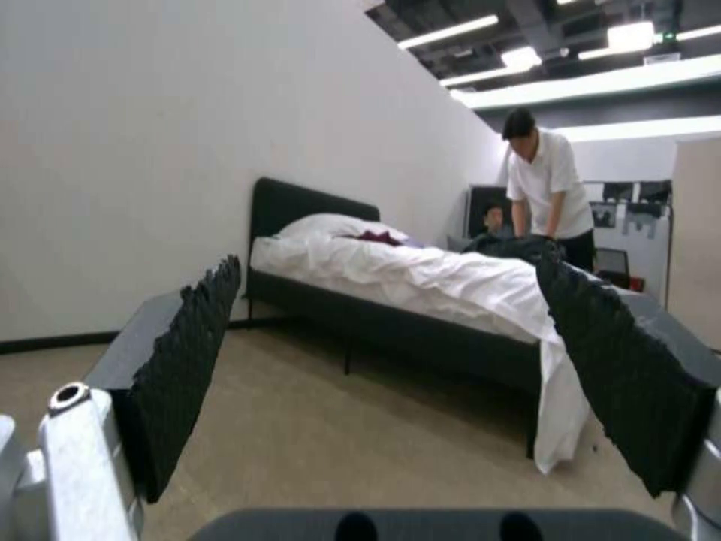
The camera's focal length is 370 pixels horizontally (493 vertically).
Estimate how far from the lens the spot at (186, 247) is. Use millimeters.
It's roughly 2305 millimeters from the lens.
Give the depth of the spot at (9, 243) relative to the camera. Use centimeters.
About 166.6 centimeters from the camera.
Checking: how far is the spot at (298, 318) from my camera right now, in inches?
123.4 inches, roughly.
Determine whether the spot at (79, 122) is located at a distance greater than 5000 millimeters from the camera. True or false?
false
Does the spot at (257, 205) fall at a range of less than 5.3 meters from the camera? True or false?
true
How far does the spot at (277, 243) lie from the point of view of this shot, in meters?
Close to 2.526 meters.
